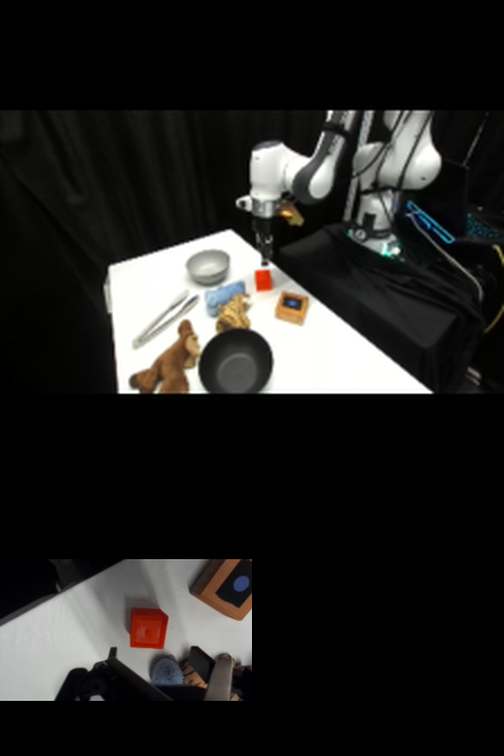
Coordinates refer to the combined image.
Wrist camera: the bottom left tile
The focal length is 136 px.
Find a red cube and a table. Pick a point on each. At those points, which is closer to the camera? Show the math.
Red cube: pixel (149, 628), depth ≈ 21.6 cm
Table: pixel (68, 639), depth ≈ 27.7 cm
Comparison: 21.6 < 27.7
Answer: red cube
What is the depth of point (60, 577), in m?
1.185
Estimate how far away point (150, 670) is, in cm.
29.9
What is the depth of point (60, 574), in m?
1.176
